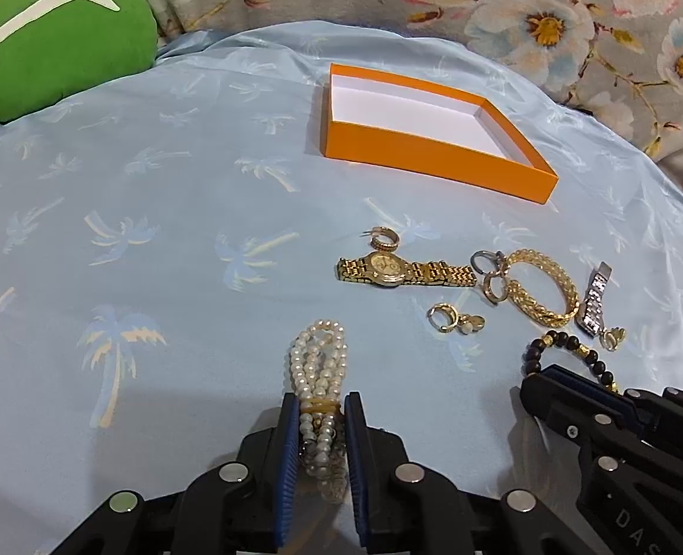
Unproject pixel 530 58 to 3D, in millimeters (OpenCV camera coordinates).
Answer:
(314, -367, 465)

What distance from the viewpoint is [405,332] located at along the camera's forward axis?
0.16 meters

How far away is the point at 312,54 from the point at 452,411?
1.613ft

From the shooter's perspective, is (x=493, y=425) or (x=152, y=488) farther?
(x=493, y=425)

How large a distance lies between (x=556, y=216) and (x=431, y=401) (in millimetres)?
243

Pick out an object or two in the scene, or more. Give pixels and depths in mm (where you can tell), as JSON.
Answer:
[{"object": "pearl bracelet", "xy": [318, 356]}, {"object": "blue palm-print sheet", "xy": [84, 279], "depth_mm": 150}]

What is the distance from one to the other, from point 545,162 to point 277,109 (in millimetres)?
262

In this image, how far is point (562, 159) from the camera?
15.77 inches

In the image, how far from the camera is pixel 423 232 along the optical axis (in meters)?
0.22

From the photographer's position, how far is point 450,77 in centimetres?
43.8

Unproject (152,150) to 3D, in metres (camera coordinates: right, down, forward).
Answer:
(-0.145, -0.102, 0.246)

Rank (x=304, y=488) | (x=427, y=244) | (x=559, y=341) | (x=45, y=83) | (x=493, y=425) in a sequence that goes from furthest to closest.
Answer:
(x=45, y=83) → (x=427, y=244) → (x=559, y=341) → (x=493, y=425) → (x=304, y=488)

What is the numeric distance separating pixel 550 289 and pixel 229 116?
0.30 meters

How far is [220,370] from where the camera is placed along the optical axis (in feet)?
0.44

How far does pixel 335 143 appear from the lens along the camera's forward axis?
0.865 ft

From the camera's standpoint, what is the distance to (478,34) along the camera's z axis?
46.0 cm

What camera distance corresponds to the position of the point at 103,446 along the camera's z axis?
0.10 m

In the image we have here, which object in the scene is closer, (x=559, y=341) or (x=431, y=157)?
(x=559, y=341)
